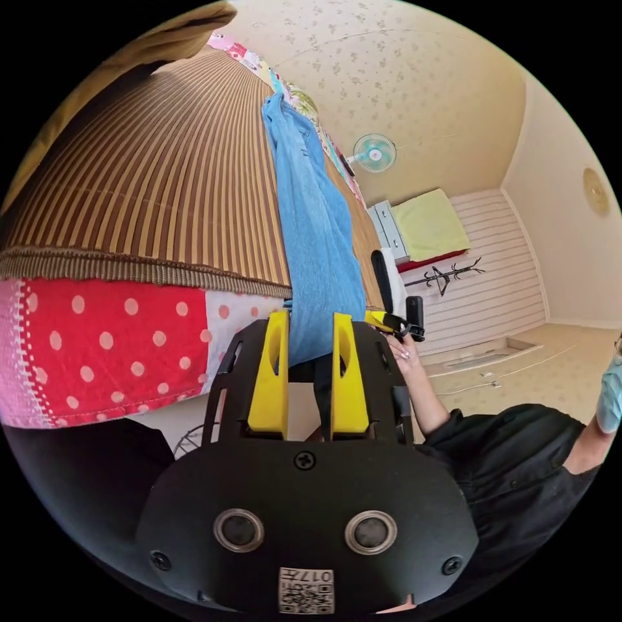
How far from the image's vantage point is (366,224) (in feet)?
3.62

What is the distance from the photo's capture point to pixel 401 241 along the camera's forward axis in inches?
85.77

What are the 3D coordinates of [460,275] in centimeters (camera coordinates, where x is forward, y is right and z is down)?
(211.0, 214.8, -53.1)

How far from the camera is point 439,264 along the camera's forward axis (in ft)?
7.38

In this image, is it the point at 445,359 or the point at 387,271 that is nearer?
the point at 387,271

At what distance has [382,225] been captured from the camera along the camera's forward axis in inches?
88.93

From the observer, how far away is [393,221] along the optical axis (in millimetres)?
2186

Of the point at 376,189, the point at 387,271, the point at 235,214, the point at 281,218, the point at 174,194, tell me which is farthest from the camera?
the point at 376,189

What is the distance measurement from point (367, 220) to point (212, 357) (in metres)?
1.40

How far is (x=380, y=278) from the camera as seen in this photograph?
0.93m

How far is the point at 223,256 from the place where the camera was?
0.14m

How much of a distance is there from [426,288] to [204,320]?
2.90 meters

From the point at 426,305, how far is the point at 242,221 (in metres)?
2.84

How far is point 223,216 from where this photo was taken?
14.6 cm

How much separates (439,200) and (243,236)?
9.694ft

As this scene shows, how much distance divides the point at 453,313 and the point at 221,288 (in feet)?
9.79

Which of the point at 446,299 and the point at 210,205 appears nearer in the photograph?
the point at 210,205

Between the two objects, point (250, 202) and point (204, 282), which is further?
point (250, 202)

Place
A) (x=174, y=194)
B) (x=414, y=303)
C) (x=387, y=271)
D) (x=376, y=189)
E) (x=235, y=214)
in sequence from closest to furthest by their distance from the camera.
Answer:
1. (x=174, y=194)
2. (x=235, y=214)
3. (x=414, y=303)
4. (x=387, y=271)
5. (x=376, y=189)

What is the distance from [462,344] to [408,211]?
6.845ft

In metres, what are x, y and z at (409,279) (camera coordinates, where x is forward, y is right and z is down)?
(2.518, 1.490, -0.482)

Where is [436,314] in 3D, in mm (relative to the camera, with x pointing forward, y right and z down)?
(2338, 1853, 32)

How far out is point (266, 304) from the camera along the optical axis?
17.8cm
